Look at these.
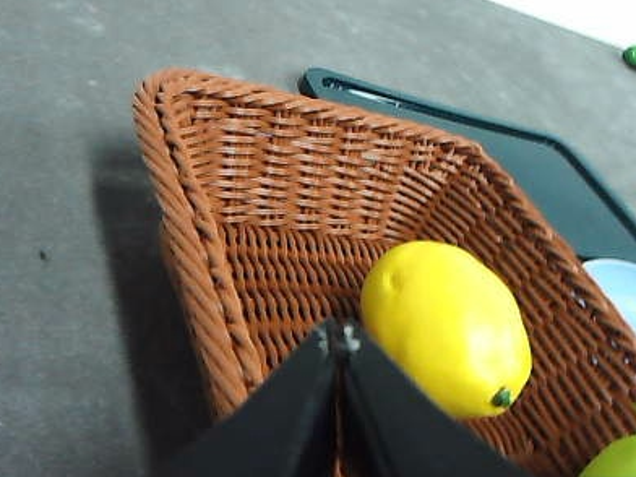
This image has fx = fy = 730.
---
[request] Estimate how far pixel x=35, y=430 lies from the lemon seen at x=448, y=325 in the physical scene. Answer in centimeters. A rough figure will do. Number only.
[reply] 13
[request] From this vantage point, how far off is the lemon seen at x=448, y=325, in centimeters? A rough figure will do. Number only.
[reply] 25
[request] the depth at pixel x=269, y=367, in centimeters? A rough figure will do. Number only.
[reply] 27
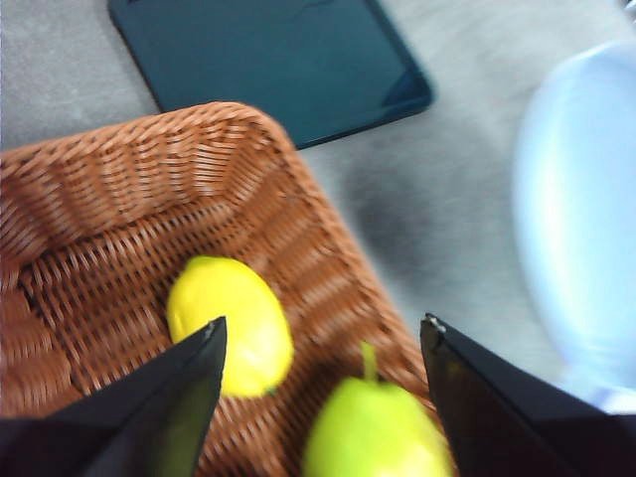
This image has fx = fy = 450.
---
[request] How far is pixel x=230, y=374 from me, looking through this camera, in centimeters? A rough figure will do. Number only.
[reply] 22
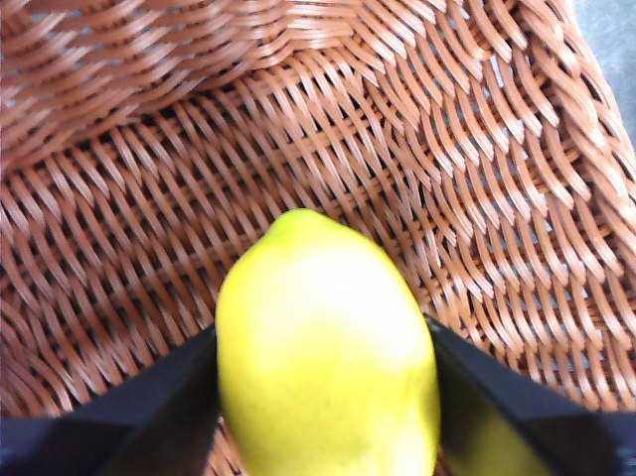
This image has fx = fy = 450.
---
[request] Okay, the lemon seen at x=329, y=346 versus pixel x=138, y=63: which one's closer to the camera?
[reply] lemon seen at x=329, y=346
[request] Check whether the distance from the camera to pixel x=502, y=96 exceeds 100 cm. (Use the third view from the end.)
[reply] no
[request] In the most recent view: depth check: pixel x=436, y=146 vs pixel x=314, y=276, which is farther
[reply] pixel x=436, y=146
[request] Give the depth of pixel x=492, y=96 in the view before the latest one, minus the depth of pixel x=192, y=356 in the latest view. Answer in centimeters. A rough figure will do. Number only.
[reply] 41
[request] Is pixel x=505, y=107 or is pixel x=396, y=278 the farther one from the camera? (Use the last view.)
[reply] pixel x=505, y=107
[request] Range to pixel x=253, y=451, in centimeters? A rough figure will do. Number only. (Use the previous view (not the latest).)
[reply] 26
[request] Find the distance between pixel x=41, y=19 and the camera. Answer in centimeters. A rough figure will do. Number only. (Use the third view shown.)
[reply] 10
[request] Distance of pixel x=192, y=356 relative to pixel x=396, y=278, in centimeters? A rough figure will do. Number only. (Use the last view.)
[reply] 5
